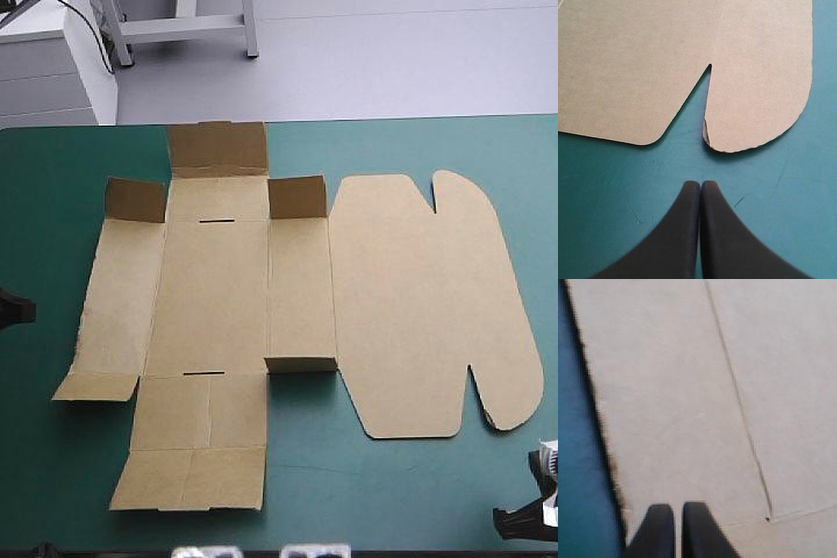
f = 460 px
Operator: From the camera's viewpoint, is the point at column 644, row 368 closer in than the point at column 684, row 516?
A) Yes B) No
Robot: B)
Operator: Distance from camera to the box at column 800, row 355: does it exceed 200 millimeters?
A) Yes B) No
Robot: A)
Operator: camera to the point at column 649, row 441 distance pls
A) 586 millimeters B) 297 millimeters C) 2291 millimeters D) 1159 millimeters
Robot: B)
